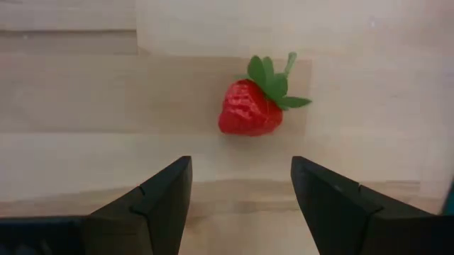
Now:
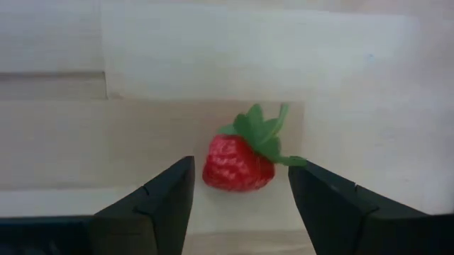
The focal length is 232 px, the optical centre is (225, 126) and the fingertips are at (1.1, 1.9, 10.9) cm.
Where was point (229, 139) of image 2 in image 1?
[242, 83]
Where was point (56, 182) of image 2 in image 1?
[96, 127]
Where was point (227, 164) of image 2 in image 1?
[241, 104]
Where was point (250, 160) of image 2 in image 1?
[261, 101]
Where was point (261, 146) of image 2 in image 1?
[269, 86]
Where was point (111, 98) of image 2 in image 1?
[142, 54]
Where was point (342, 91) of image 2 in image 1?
[347, 52]
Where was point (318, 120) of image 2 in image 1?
[324, 78]
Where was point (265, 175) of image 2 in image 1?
[274, 117]
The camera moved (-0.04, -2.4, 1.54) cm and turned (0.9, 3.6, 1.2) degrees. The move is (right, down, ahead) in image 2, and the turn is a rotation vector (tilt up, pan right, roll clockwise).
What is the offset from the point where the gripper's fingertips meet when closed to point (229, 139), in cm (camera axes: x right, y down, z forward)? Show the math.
Same point in image 1: (242, 83)
Lens distortion: small
Corrected for the turn = (242, 83) rotated by (-0.9, -3.6, -1.2) degrees = (227, 87)
Disparity in y = 87 - 139 = -52 px
Pixels from centre = 87 - 126 = -39 px
Depth = (focal length * move down - pixels from centre * move ahead) / disparity = (232 * (-2.4) - (-39) * 1.54) / (-52) = (-556.8 - (-60.06)) / (-52) = -496.74 / (-52) = 9.6 cm
Right of the camera = (x - centre x) * depth / focal length = (229 - 225) * 9.6 / 232 = 0.2 cm
Down from the camera = (y - centre y) * depth / focal length = (139 - 126) * 9.6 / 232 = 0.5 cm
From the fingertips = (right, down, depth) - fingertips = (0.2, 0.5, 9.6) - (1.1, 1.9, 10.9) = (-0.9, -1.4, -1.3) cm
Is that point where the fingertips would close? maybe
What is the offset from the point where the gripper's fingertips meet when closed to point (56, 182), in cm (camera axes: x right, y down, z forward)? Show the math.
Same point in image 1: (96, 127)
Lens distortion: small
Corrected for the turn = (96, 127) rotated by (-0.9, -3.6, -1.2) degrees = (76, 134)
Disparity in y = 134 - 182 = -48 px
Pixels from centre = 134 - 126 = 8 px
Depth = (focal length * move down - pixels from centre * move ahead) / disparity = (232 * (-2.4) - 8 * 1.54) / (-48) = (-556.8 - 12.32) / (-48) = -569.12 / (-48) = 11.9 cm
Right of the camera = (x - centre x) * depth / focal length = (56 - 225) * 11.9 / 232 = -8.7 cm
Down from the camera = (y - centre y) * depth / focal length = (182 - 126) * 11.9 / 232 = 2.9 cm
From the fingertips = (right, down, depth) - fingertips = (-8.7, 2.9, 11.9) - (1.1, 1.9, 10.9) = (-9.8, 1.0, 1.0) cm
Is that point where the fingertips would close? no
